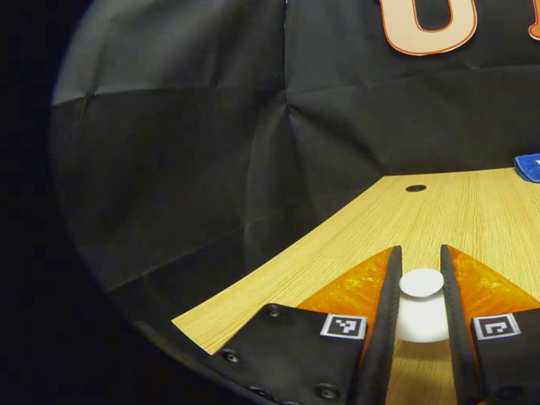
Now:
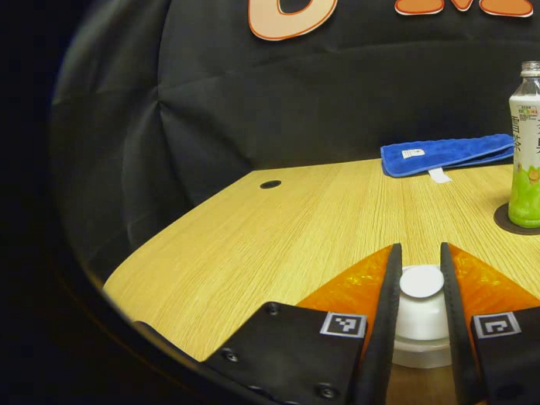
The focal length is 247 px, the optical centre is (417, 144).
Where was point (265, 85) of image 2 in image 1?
[409, 96]
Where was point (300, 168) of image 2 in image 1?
[437, 175]
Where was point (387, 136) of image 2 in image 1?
[517, 148]
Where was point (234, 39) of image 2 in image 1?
[369, 51]
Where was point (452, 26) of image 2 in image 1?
out of view
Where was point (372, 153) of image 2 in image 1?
[503, 162]
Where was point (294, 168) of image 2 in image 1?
[429, 174]
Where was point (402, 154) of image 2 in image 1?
[538, 163]
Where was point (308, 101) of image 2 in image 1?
[453, 113]
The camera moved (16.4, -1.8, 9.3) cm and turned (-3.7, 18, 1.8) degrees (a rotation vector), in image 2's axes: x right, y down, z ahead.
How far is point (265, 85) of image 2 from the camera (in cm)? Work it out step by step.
In image 1: (409, 96)
Lens distortion: too large to triangulate
Depth by eye ≈ 56.1 cm
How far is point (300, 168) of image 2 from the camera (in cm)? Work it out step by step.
In image 1: (437, 175)
Lens distortion: too large to triangulate
Depth by eye ≈ 65.2 cm
